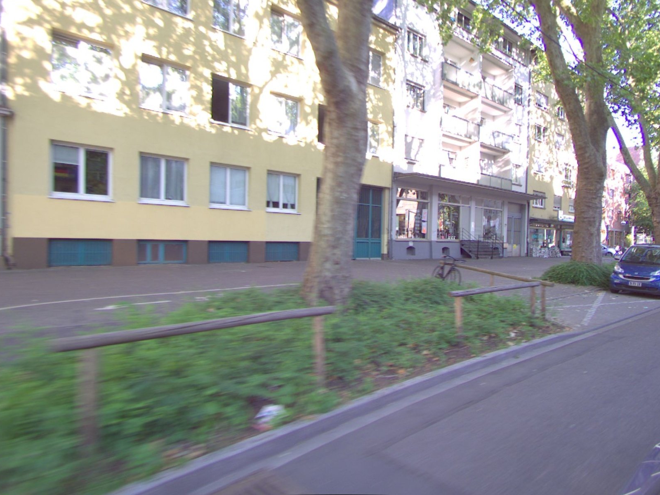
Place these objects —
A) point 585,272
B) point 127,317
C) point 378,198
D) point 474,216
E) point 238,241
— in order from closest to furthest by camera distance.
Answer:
point 127,317 → point 585,272 → point 238,241 → point 378,198 → point 474,216

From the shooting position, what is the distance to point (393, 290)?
777 cm

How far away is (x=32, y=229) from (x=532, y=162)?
3335 centimetres

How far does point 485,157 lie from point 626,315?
78.6ft

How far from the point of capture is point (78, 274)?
11996mm

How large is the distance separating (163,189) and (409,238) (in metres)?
13.8

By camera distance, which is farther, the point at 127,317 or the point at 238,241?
the point at 238,241

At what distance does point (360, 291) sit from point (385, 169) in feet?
53.4

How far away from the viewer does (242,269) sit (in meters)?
14.5

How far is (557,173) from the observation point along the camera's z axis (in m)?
36.1

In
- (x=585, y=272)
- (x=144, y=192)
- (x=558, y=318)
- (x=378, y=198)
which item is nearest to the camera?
(x=558, y=318)

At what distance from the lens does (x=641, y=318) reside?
27.3 feet

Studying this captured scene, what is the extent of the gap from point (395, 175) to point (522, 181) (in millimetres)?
15027

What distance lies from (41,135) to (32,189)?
169cm

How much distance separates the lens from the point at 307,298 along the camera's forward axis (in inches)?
269

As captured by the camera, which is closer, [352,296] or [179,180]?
[352,296]

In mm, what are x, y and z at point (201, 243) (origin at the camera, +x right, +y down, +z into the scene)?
(-5037, -167, 16260)

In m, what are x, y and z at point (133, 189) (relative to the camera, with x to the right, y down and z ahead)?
(-6.99, -1.98, 14.73)

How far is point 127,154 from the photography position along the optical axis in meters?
14.6

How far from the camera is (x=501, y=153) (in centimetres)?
3124

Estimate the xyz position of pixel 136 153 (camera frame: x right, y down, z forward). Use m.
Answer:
(-6.89, -3.22, 14.75)

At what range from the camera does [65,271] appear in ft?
41.1

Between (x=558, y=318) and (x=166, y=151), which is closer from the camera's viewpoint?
(x=558, y=318)
